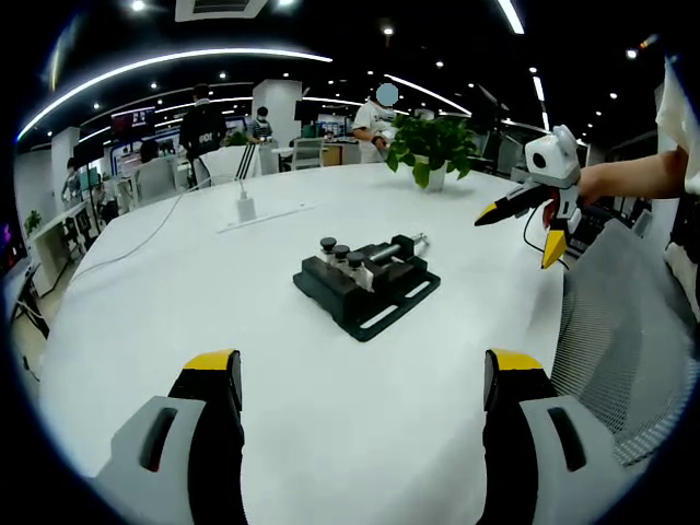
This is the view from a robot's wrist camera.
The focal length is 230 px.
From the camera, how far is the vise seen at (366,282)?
approx. 0.240 metres
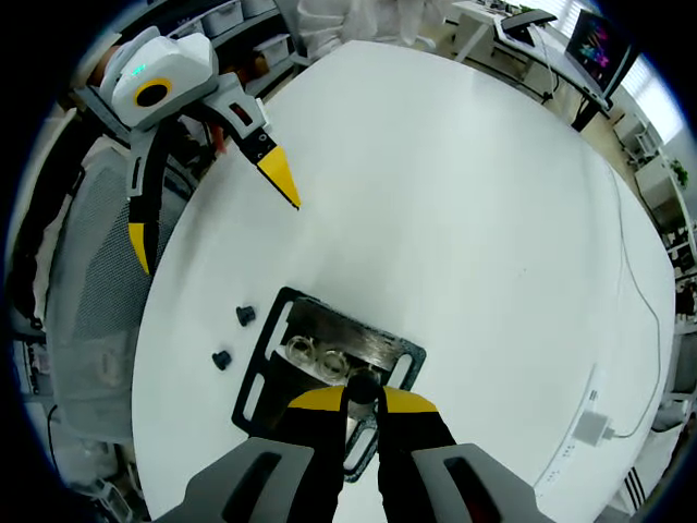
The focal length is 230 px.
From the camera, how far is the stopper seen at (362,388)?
approx. 0.114 metres
